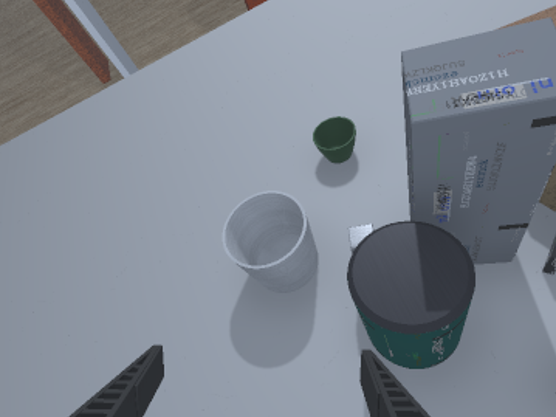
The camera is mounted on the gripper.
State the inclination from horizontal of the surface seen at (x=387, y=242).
0 deg
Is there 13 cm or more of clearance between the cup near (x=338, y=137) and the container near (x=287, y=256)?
no
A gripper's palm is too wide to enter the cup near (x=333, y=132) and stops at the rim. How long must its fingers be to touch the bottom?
3 cm
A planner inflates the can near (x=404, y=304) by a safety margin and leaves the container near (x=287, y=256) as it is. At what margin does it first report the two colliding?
6 cm
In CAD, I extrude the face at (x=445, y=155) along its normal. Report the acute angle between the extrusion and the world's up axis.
90 deg
